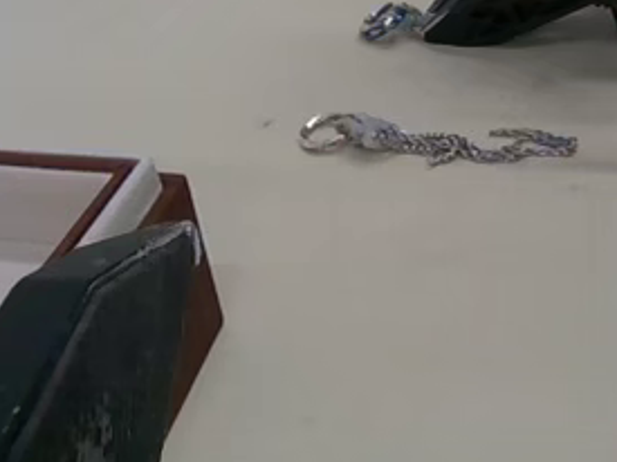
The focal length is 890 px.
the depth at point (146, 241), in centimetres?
9.3
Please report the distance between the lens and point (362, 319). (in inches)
9.4
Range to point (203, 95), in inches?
13.4
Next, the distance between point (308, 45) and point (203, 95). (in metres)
0.050
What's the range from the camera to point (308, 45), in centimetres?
35.9
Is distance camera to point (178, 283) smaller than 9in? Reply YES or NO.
YES
